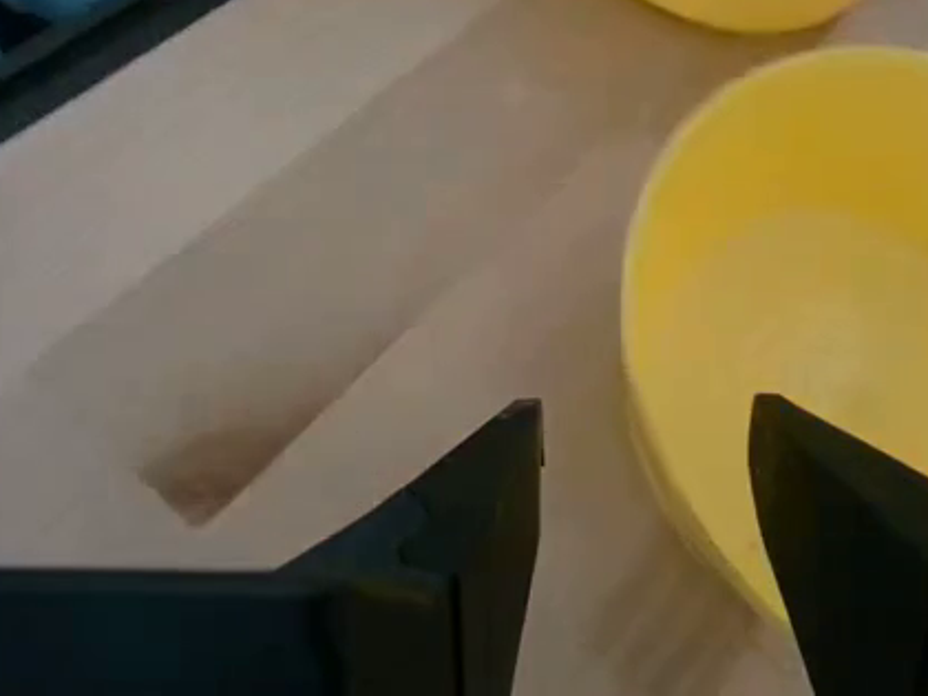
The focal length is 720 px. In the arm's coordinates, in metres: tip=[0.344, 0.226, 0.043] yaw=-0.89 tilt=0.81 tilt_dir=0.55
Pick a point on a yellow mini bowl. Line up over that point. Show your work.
Yellow mini bowl: pixel (913, 264)
Going straight down, the gripper lands at: (640, 425)
Offset right in the picture ~ 0.076 m
Offset up in the picture ~ 0.052 m
Picture right, in the arm's axes = (cos(yaw), sin(yaw)) = (cos(-0.89), sin(-0.89)) = (0.629, -0.777)
Picture up, in the arm's axes = (-sin(yaw), cos(yaw)) = (0.777, 0.629)
Move = offset right * picture right + offset up * picture up = 0.076 * (0.629, -0.777) + 0.052 * (0.777, 0.629) = (0.088, -0.026) m
New position = tip + move = (0.344, 0.226) + (0.088, -0.026) = (0.432, 0.200) m
Distance to move = sqrt(0.088**2 + (-0.026)**2) = 0.092 m
Lined up already (within 0.02 m)? 0.092 >= 0.02, so no
